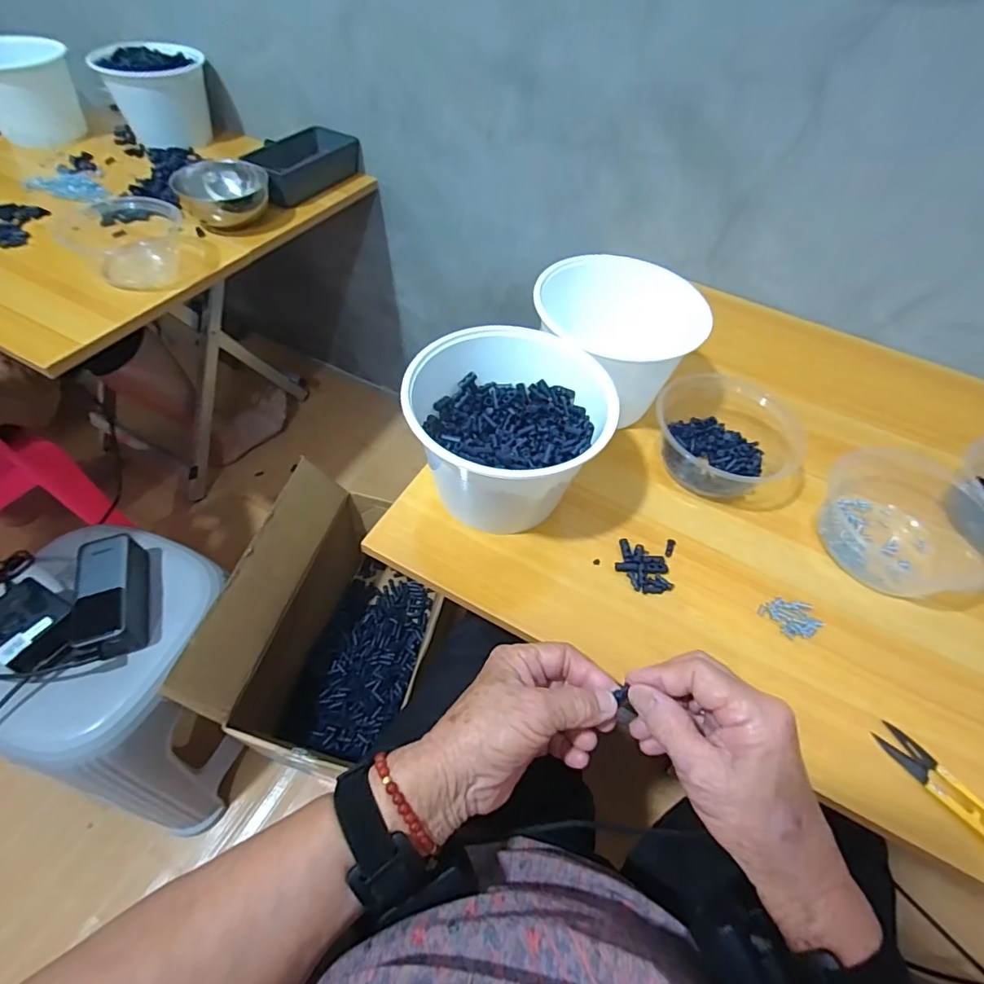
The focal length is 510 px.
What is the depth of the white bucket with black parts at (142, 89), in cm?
85.6
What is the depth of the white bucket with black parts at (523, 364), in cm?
44.6
